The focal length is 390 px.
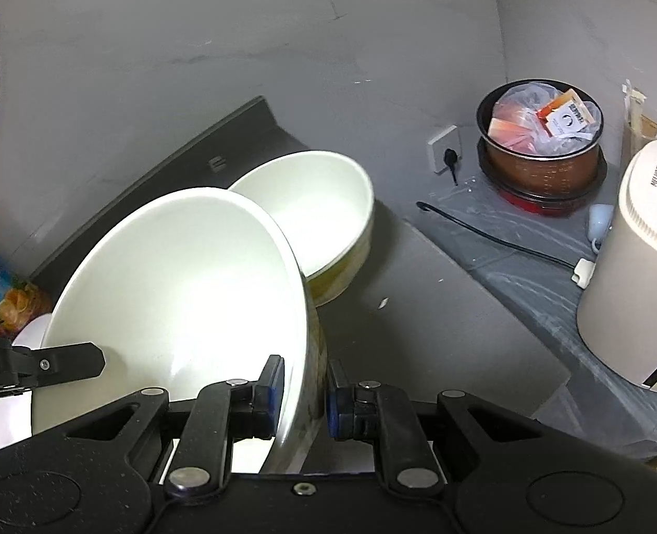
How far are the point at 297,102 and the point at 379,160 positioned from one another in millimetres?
211

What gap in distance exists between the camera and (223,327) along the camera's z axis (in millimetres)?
172

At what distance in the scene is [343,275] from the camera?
0.28 meters

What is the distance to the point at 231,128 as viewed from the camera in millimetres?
488

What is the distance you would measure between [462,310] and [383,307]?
0.203 ft

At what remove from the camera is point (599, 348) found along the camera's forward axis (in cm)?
39.5

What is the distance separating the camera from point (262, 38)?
0.45 metres

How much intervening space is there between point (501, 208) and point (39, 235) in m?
0.71

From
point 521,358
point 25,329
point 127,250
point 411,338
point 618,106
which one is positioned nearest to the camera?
point 127,250

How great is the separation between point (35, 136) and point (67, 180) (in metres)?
0.08

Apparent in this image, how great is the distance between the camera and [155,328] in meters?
0.17

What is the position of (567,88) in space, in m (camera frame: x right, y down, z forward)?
(0.410, -0.301, 0.517)

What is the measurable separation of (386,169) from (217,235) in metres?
0.60

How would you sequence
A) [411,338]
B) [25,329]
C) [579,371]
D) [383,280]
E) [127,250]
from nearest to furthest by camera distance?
1. [127,250]
2. [411,338]
3. [383,280]
4. [25,329]
5. [579,371]

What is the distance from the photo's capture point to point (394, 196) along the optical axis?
76.4 cm

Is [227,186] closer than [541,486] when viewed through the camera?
No

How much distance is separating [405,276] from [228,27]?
14.90 inches

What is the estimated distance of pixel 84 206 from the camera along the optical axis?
1.470 ft

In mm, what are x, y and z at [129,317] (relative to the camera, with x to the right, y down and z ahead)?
(-93, 24, 164)

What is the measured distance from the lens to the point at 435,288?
0.29 m

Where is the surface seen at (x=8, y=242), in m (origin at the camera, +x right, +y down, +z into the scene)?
(-0.444, -0.036, 0.403)

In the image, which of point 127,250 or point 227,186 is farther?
point 227,186

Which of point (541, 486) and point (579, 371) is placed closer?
point (541, 486)
